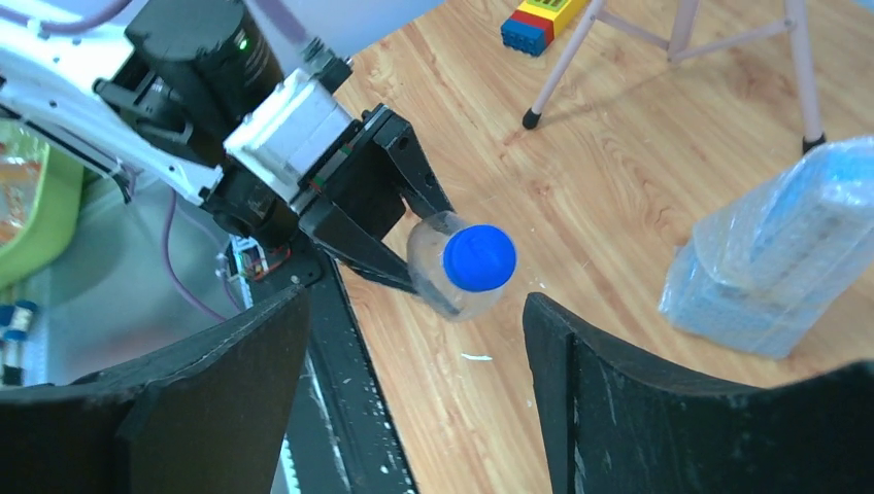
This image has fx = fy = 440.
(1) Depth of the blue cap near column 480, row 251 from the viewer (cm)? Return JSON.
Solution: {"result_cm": 19.1}
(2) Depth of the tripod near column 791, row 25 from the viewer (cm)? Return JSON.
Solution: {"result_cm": 38.4}
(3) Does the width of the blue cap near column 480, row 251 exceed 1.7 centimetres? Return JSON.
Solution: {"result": true}
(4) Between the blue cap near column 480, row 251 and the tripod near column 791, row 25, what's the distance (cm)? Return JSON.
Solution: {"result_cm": 40.2}
